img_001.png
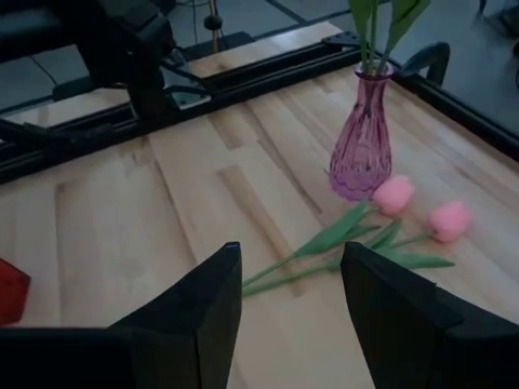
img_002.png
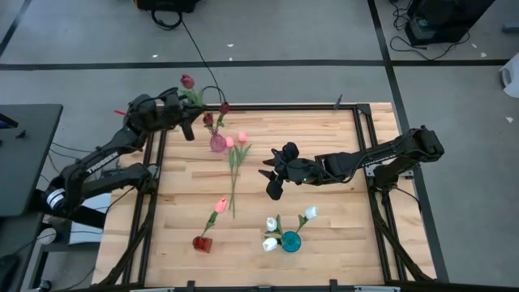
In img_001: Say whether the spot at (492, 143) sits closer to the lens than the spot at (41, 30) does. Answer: yes
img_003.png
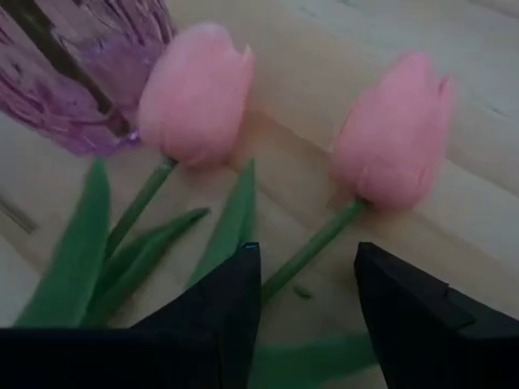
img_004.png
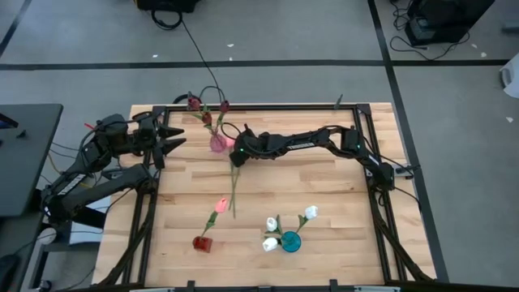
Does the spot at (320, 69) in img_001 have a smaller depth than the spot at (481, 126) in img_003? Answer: no
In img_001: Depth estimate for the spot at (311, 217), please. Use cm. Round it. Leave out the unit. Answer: 39
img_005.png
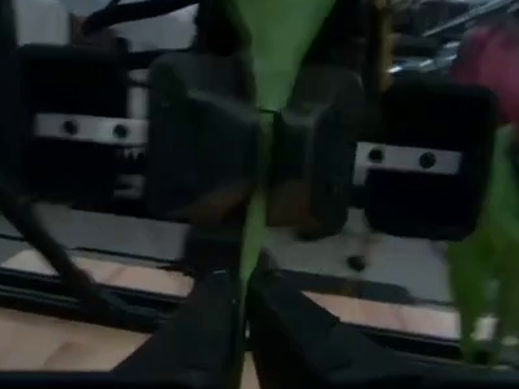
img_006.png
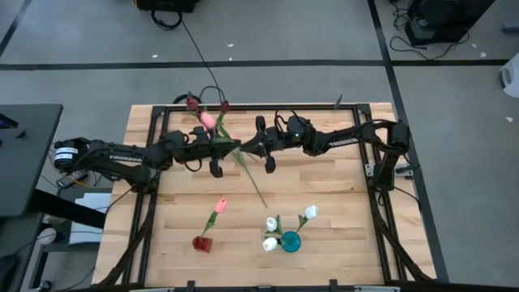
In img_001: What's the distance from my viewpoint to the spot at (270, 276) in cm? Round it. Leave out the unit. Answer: 34
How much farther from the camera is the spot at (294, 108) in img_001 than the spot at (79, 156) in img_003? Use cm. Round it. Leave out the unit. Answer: 39
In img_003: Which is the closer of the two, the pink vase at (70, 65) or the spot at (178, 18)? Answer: pink vase at (70, 65)
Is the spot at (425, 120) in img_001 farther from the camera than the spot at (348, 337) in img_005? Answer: yes
